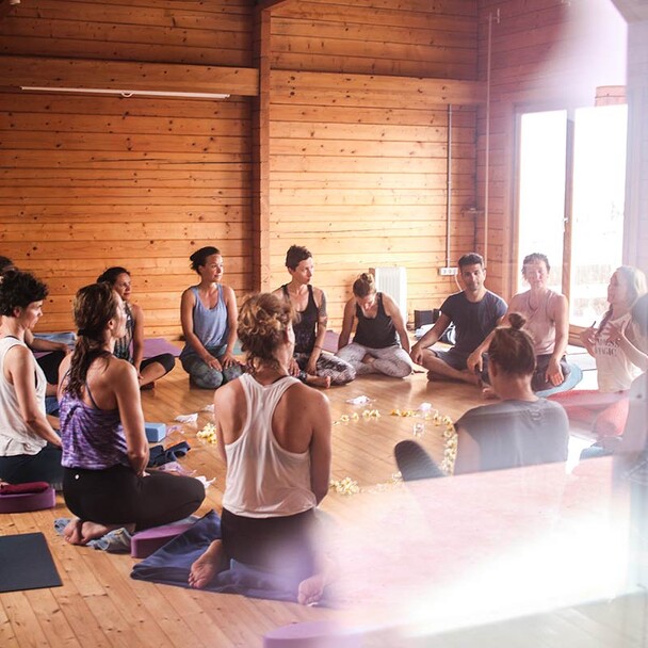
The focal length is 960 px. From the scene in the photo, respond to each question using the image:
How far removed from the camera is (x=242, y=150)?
7961 mm

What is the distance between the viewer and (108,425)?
3.19 m

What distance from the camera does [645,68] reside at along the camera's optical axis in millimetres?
1462

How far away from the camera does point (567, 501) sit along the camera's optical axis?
2.04 m

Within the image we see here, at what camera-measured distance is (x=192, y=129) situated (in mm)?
7730

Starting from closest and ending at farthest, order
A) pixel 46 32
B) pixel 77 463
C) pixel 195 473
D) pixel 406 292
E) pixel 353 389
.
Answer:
pixel 77 463
pixel 195 473
pixel 353 389
pixel 46 32
pixel 406 292

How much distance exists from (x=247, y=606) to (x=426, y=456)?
73cm

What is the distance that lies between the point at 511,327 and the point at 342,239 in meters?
5.77

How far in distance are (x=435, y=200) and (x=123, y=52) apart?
303cm

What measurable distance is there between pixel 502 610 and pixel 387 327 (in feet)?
14.5

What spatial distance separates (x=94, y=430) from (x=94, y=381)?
0.17 meters

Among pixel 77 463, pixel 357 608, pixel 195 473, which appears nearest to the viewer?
pixel 357 608

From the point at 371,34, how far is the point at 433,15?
2.00ft

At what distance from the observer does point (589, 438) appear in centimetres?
234

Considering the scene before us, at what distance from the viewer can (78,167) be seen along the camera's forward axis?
24.3 feet

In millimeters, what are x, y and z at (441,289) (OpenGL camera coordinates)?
(1077, 317, -8789)

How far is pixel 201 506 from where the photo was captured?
3615 millimetres

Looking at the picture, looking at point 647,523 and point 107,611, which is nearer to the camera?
point 647,523

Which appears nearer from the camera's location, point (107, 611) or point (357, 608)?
point (357, 608)

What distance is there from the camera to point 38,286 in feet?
12.3

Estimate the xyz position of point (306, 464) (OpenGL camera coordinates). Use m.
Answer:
(-0.05, -0.40, -2.75)

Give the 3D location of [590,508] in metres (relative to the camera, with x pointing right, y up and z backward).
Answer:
(0.51, -0.35, -1.83)
